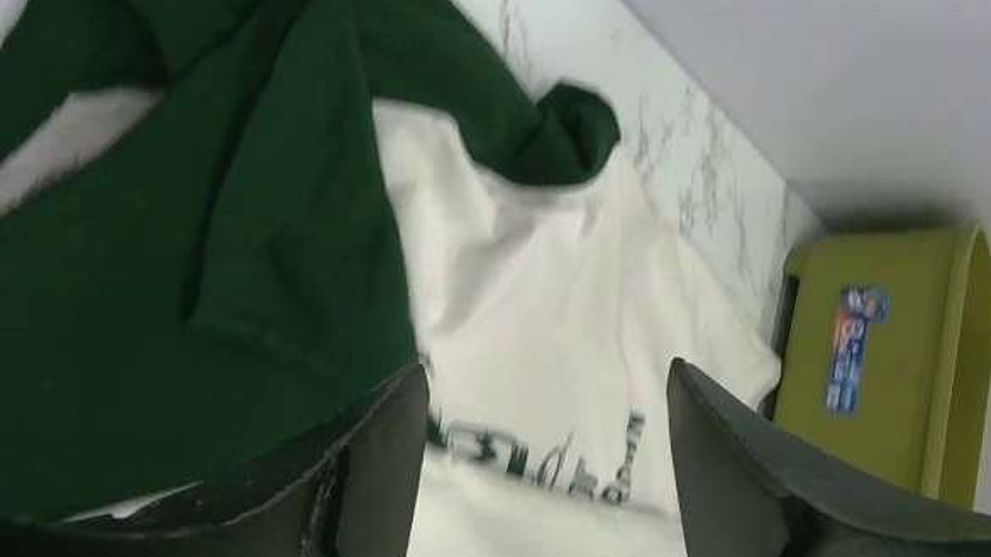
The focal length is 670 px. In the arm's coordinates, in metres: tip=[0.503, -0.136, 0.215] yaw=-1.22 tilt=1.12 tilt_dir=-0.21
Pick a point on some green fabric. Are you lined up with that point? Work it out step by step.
Green fabric: at (205, 297)
Where the gripper would land if lowered vertically: (213, 340)
Gap right in the image ~ -0.005 m
Gap up in the image ~ 0.019 m
Image right, in the arm's axes = (cos(yaw), sin(yaw)) = (cos(-1.22), sin(-1.22)) = (0.344, -0.939)
Image up, in the arm's axes = (-sin(yaw), cos(yaw)) = (0.939, 0.344)
Move = gap right * image right + gap up * image up = -0.005 * (0.344, -0.939) + 0.019 * (0.939, 0.344) = (0.016, 0.011) m
New position = tip + move = (0.503, -0.136) + (0.016, 0.011) = (0.519, -0.125) m
Distance to move = sqrt(0.016**2 + 0.011**2) = 0.019 m
Lined up (within 0.02 m)? 0.019 < 0.02, so yes
